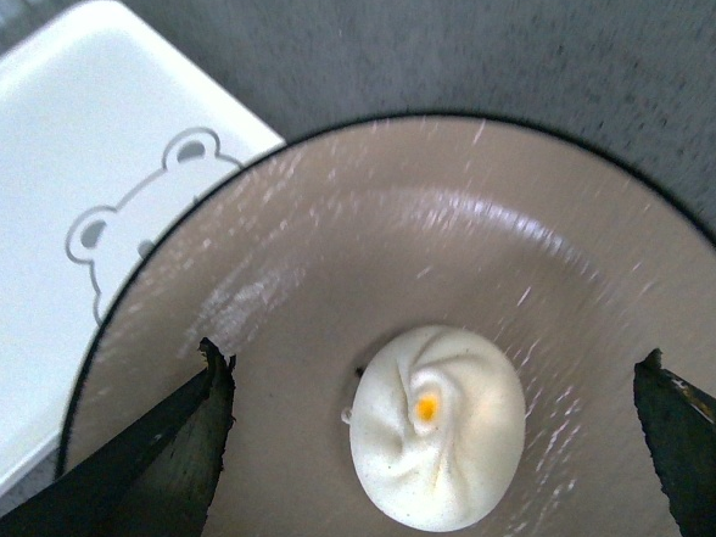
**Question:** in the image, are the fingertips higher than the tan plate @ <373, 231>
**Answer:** no

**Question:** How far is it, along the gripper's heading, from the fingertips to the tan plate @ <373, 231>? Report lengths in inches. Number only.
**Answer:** 3.6

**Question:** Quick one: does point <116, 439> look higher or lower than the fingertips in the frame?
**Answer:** lower

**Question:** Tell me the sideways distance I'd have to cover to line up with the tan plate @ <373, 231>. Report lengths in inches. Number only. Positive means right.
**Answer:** -0.5

